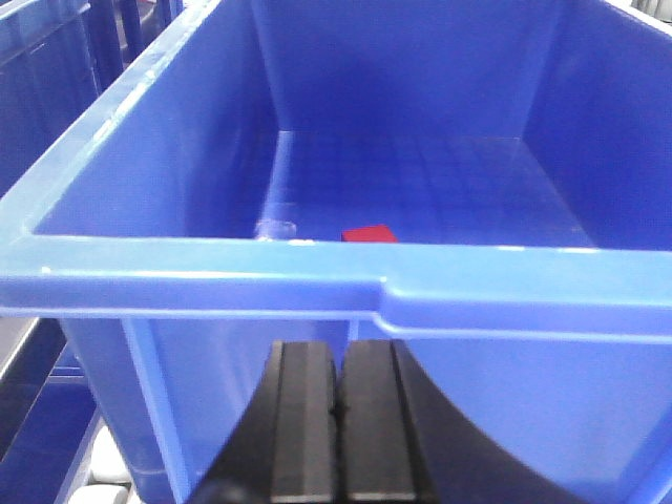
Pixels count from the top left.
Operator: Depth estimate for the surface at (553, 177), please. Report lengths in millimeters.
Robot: around 514 millimeters
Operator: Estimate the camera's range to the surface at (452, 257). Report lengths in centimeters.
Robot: around 15.1 centimeters
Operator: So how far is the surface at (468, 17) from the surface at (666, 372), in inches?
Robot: around 17.8 inches
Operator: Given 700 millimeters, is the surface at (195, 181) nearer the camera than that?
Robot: yes
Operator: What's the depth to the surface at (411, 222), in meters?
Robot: around 0.457 meters
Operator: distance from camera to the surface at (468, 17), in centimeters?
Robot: around 53.7 centimeters
